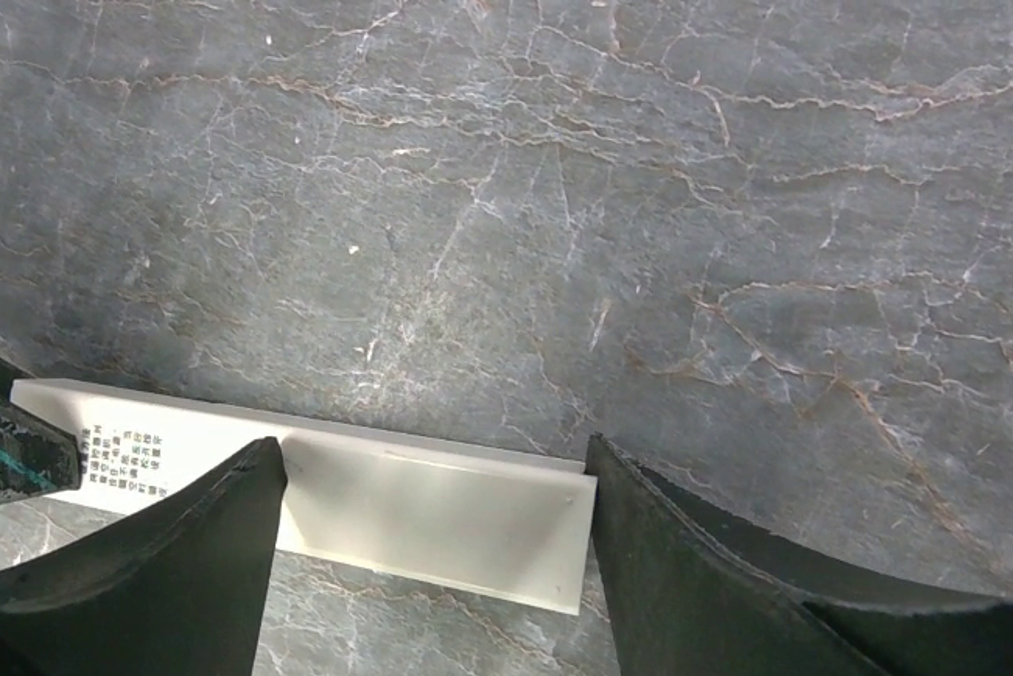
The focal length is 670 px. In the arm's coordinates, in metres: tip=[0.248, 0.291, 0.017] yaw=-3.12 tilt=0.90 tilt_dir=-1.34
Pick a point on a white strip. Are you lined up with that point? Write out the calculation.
White strip: at (455, 514)
Going straight down, the gripper lands at: (433, 453)
Error right in the picture ≈ 0.006 m
Error up in the picture ≈ -0.012 m
Picture right, in the arm's axes = (cos(yaw), sin(yaw)) = (cos(-3.12), sin(-3.12)) = (-1.000, -0.022)
Picture up, in the arm's axes = (-sin(yaw), cos(yaw)) = (0.022, -1.000)
Move = error right * picture right + error up * picture up = 0.006 * (-1.000, -0.022) + (-0.012) * (0.022, -1.000) = (-0.006, 0.012) m
Target = tip + move = (0.248, 0.291) + (-0.006, 0.012) = (0.242, 0.303) m
Length of the move = sqrt((-0.006)^2 + 0.012^2) = 0.013 m
Lined up (within 0.02 m)? 0.013 < 0.02, so yes
